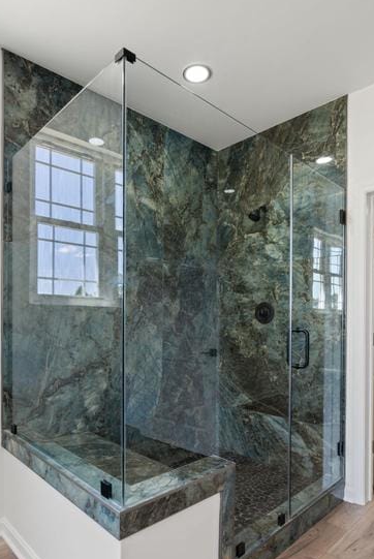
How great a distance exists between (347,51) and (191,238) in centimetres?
149

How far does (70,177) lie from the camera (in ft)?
6.52

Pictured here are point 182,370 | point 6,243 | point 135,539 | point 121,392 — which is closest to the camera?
point 135,539

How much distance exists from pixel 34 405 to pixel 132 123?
68.3 inches

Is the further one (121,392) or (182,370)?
(182,370)

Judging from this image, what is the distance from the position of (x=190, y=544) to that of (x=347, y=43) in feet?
8.73

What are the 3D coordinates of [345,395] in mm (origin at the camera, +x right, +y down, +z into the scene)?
(1112, 820, 2598)

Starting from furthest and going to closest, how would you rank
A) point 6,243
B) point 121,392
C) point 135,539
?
point 6,243 → point 121,392 → point 135,539

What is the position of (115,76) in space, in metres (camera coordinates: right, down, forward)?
(-0.30, -0.83, 1.65)

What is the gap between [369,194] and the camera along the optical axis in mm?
2674

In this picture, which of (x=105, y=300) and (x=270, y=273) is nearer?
(x=105, y=300)

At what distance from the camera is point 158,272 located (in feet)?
8.83

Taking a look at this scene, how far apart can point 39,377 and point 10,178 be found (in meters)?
1.19

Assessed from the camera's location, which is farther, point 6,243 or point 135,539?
point 6,243

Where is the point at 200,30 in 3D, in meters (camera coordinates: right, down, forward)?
(0.07, -1.32, 2.20)

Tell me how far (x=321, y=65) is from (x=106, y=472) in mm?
2593

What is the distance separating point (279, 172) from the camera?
10.1 ft

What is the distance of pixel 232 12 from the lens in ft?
6.82

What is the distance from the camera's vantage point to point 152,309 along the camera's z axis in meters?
2.56

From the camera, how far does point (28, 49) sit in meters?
2.30

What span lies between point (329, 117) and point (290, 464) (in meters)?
2.48

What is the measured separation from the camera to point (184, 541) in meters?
1.32

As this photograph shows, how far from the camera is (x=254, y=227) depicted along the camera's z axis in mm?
3210
